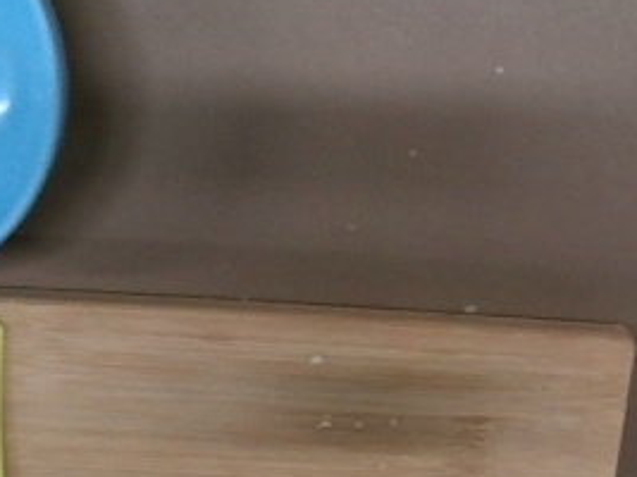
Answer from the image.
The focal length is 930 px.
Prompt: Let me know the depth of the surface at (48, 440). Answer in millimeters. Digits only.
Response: 350

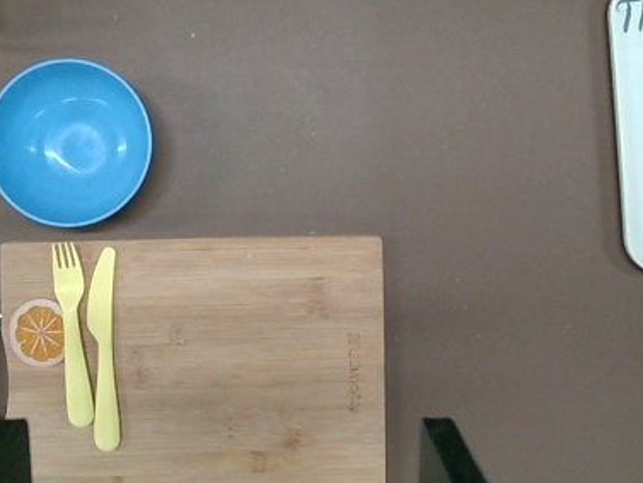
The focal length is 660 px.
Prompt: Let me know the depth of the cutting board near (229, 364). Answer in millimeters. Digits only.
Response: 575

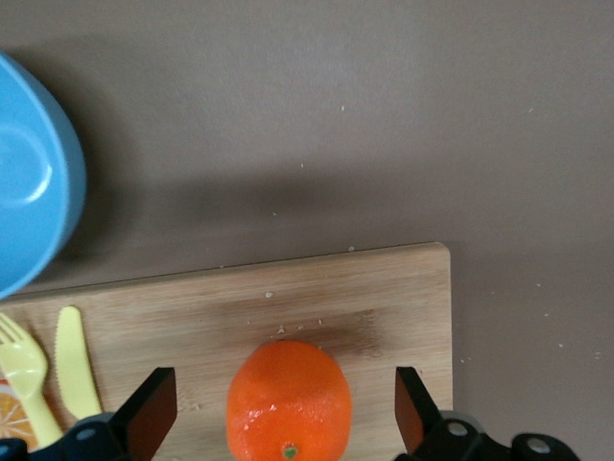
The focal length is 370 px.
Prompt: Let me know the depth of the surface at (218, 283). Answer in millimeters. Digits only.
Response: 226

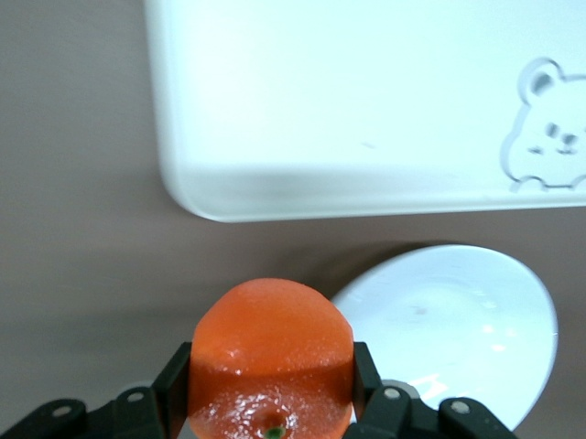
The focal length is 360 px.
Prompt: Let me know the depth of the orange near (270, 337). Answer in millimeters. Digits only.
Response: 127

